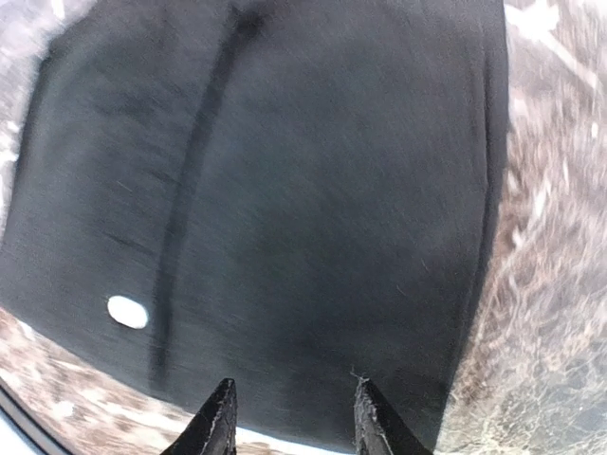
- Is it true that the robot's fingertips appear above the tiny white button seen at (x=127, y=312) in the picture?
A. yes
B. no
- B. no
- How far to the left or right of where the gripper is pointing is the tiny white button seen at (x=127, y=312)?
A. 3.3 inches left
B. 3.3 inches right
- A. 3.3 inches left
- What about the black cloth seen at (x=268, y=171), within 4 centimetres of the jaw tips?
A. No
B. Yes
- A. No
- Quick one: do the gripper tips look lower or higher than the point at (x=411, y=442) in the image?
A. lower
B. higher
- B. higher
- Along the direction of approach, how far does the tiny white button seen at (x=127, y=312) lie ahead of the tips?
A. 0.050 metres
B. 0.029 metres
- A. 0.050 metres
